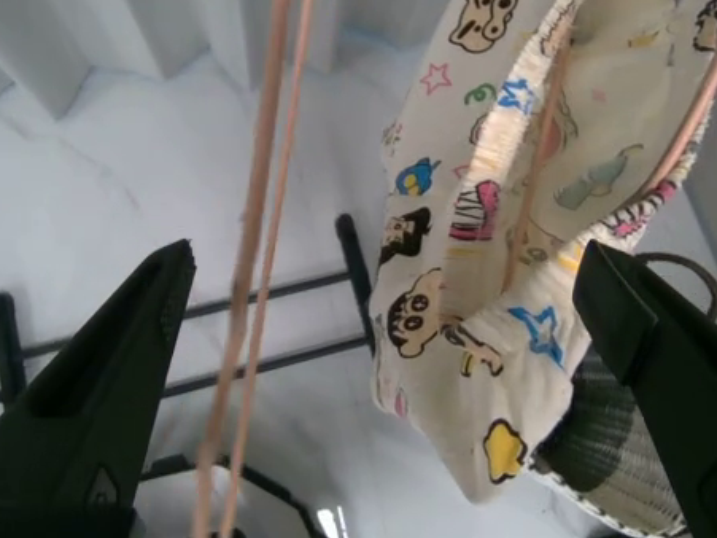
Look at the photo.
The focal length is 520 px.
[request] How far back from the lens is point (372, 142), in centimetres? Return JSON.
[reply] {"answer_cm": 117.2}
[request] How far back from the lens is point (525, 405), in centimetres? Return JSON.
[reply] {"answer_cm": 17.2}
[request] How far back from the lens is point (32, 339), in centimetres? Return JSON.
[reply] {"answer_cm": 99.5}
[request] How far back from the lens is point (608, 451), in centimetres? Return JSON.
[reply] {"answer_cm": 84.7}
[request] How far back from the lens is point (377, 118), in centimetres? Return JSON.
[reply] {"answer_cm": 118.3}
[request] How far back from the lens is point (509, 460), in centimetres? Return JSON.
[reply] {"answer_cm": 18.4}
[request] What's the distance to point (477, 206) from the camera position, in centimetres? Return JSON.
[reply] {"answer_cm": 22.2}
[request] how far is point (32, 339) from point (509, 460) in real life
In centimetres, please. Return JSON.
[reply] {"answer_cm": 107.5}
